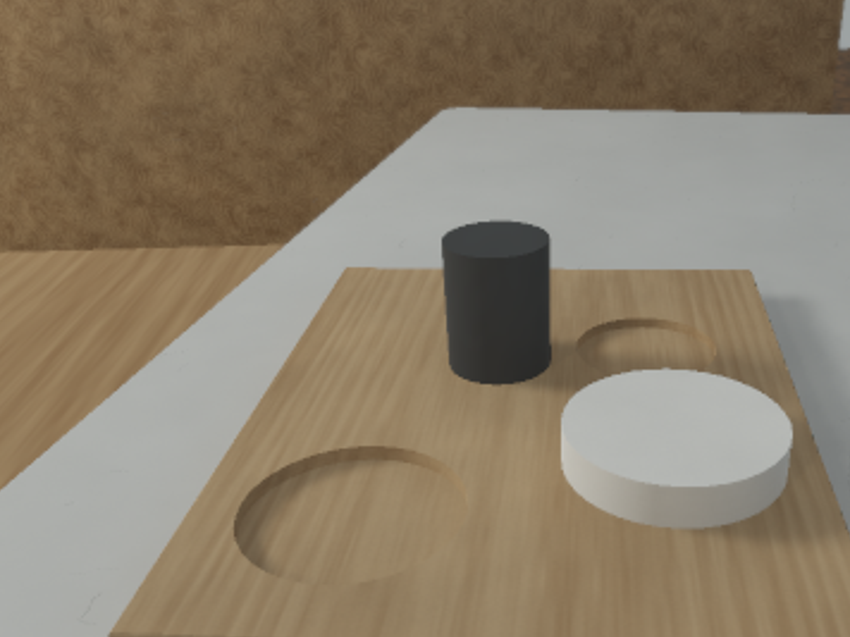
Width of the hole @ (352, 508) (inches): 2.0
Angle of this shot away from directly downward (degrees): 66
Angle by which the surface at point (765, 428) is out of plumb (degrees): 90
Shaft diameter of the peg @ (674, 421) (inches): 2.1
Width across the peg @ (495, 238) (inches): 1.2
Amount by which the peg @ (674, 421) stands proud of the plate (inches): 0.4
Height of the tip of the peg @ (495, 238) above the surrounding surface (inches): 1.5
